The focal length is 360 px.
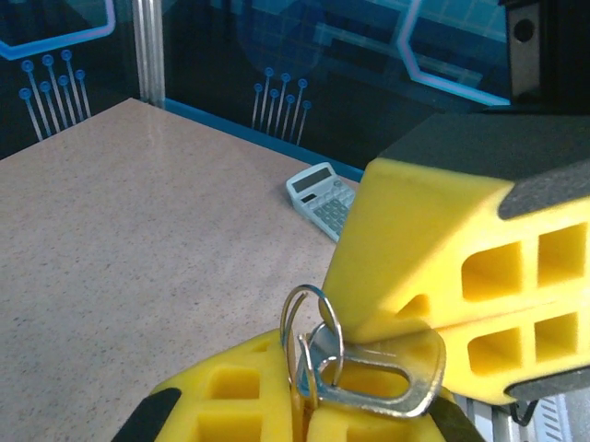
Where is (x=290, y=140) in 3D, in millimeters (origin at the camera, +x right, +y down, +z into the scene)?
(-9, -176, 788)

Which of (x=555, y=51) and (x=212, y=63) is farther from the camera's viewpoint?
(x=212, y=63)

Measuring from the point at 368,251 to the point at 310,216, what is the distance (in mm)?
518

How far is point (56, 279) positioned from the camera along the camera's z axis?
0.434 meters

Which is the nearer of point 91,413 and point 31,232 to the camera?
point 91,413

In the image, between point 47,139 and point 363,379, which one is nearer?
point 363,379

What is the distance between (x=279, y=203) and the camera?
0.622 meters

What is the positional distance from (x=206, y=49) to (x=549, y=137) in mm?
785

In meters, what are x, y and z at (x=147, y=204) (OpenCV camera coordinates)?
(-0.230, -0.024, 0.558)

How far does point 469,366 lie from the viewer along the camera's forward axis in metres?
0.068

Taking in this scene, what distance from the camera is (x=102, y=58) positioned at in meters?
0.682

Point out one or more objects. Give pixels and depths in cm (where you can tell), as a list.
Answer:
- calculator [318, 194]: 62.0 cm
- silver key [396, 378]: 6.6 cm
- keyring [309, 318]

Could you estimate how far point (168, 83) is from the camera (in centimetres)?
81.9

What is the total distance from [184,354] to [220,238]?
18.4 centimetres

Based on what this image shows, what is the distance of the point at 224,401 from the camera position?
60 mm

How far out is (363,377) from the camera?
7.0 cm

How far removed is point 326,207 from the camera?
1.977 feet
